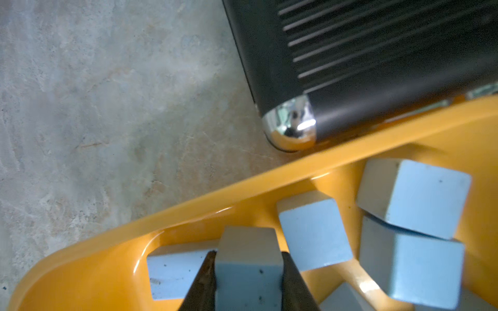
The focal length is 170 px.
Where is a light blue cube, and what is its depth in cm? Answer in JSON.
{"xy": [412, 193], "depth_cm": 8.2}
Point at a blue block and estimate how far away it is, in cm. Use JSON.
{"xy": [308, 212], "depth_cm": 9.2}
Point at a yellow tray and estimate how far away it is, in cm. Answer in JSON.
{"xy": [94, 275], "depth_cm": 10.6}
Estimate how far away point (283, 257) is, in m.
0.09
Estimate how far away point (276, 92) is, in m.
0.06
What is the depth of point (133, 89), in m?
0.14
